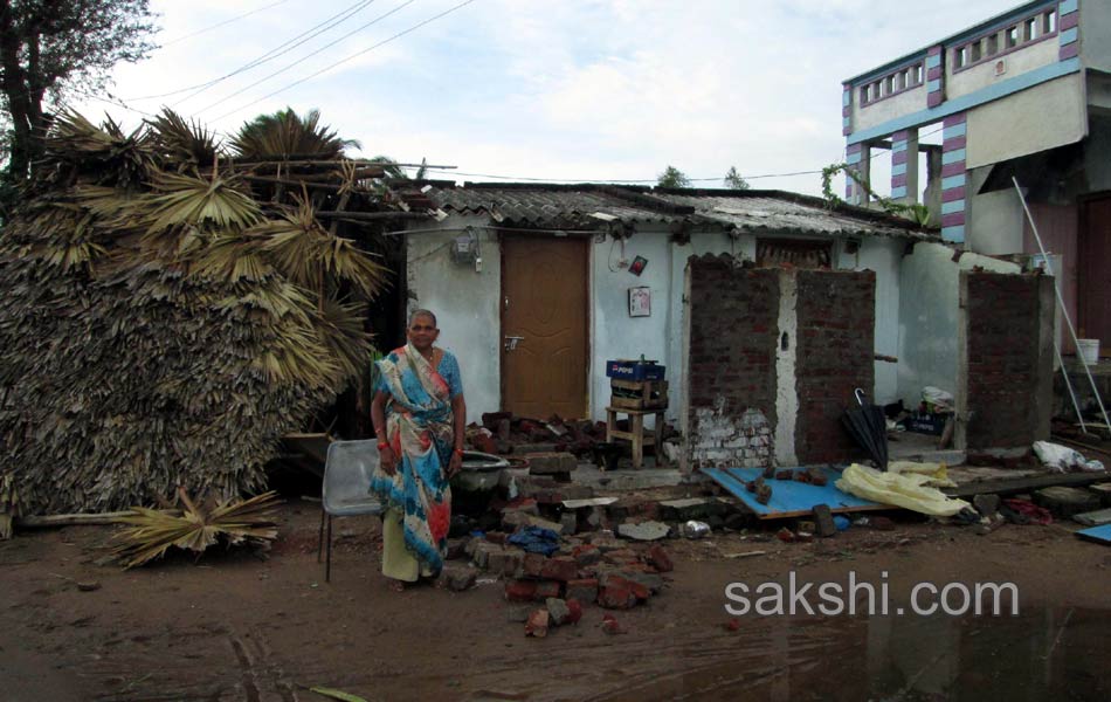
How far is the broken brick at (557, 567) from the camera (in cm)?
457.0
